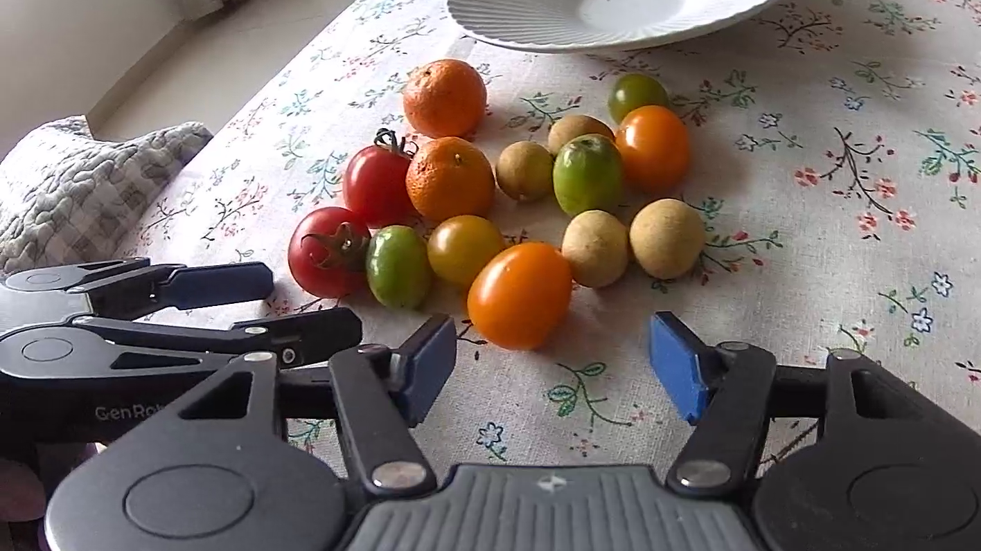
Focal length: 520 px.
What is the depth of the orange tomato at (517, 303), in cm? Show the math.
Physical size ≈ 3.7 cm
Edges: (487, 340), (561, 252)
Apparent size = √((561 − 487)² + (340 − 252)²) = 115 px
Distance from the camera = focal length × physical size ÷ apparent size = 520 × 3.7 ÷ 115 = 16.7 cm
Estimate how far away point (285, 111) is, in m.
0.330
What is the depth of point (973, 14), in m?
0.229
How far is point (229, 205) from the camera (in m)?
0.274
